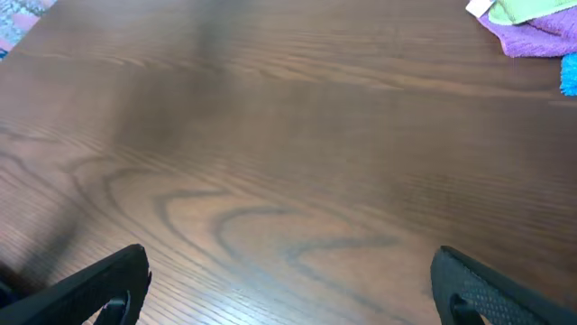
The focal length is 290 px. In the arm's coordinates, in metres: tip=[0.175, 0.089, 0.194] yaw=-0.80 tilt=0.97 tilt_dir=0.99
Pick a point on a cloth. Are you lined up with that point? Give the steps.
Cloth: pixel (526, 41)
Going straight down, the gripper lands at: (353, 303)
Error right in the picture ≈ 0.213 m
Error up in the picture ≈ 0.255 m
Picture right, in the arm's axes = (cos(yaw), sin(yaw)) = (cos(-0.80), sin(-0.80)) = (0.697, -0.717)
Picture up, in the arm's axes = (-sin(yaw), cos(yaw)) = (0.717, 0.697)
Move = error right × picture right + error up × picture up = 0.213 × (0.697, -0.717) + 0.255 × (0.717, 0.697) = (0.331, 0.025) m
New position = tip + move = (0.175, 0.089) + (0.331, 0.025) = (0.506, 0.114) m
Length of the move = √(0.331² + 0.025²) = 0.332 m
Lined up (within 0.02 m)? 0.332 ≥ 0.02, so no
